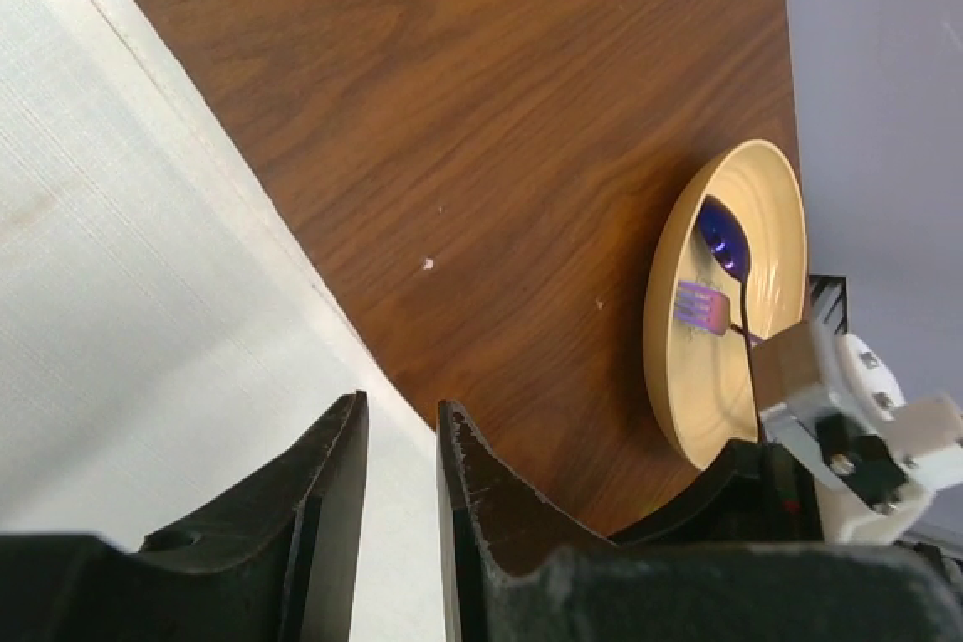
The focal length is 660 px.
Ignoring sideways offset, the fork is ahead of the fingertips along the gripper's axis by 6.2 in.
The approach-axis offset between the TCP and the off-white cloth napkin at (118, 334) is 1.1 in.
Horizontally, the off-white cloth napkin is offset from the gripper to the left.
